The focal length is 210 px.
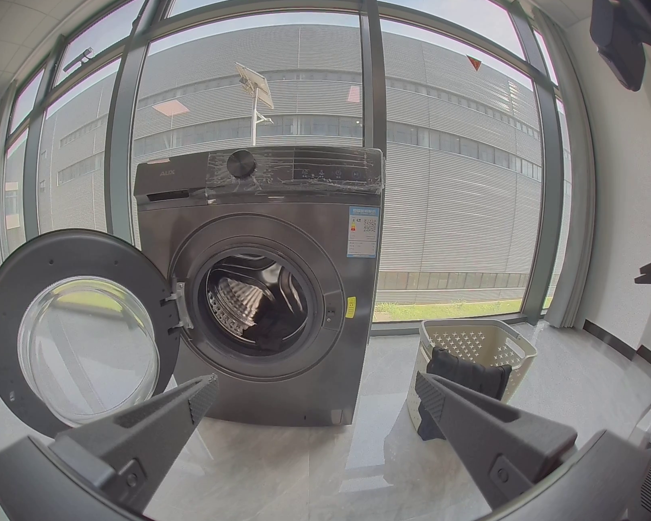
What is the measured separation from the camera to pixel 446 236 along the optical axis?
1.125 metres

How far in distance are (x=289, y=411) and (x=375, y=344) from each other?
68.7 cm

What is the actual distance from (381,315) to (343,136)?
1.022m

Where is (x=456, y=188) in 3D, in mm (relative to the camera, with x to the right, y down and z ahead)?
(746, -413, 1061)

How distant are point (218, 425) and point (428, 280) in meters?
1.267

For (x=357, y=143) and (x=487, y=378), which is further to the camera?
(x=357, y=143)

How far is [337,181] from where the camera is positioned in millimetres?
415

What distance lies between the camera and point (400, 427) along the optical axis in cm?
59.4

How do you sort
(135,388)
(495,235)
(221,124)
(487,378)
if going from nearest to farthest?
(135,388) → (487,378) → (221,124) → (495,235)

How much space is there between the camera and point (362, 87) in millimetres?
915

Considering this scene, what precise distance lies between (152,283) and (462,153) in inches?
58.42

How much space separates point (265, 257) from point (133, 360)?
38.0 centimetres

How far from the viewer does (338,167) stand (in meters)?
0.415

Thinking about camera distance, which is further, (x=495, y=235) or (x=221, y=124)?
(x=495, y=235)

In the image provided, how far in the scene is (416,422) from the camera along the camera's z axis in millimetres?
577

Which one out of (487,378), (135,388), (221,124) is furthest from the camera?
(221,124)

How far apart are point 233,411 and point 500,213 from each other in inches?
68.73

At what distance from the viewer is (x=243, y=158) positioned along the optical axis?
0.390 metres

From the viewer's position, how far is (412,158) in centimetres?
100.6

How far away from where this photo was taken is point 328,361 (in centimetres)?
52.2

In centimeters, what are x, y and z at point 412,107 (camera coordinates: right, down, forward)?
(46.9, -81.0, 92.8)

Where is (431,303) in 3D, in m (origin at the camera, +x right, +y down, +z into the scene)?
(0.674, 0.266, 1.235)

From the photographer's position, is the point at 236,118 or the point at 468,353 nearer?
the point at 468,353
